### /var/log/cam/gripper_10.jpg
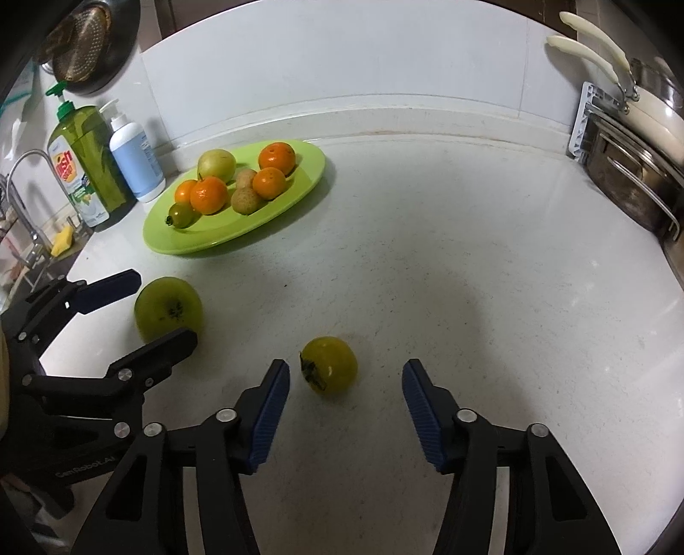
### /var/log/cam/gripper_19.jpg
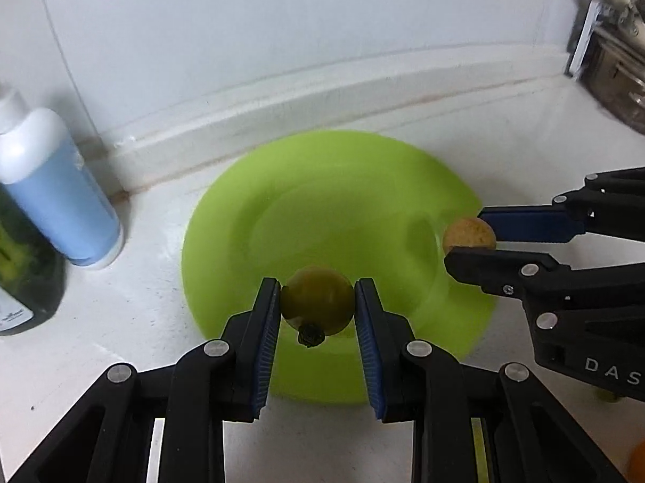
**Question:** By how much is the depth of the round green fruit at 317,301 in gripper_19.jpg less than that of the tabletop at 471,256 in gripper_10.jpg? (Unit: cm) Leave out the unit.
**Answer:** 7.4

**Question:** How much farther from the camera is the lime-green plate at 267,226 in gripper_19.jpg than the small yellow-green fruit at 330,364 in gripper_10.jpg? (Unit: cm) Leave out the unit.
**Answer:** 12.5

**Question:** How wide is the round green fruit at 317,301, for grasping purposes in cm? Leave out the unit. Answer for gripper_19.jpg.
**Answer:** 2.7

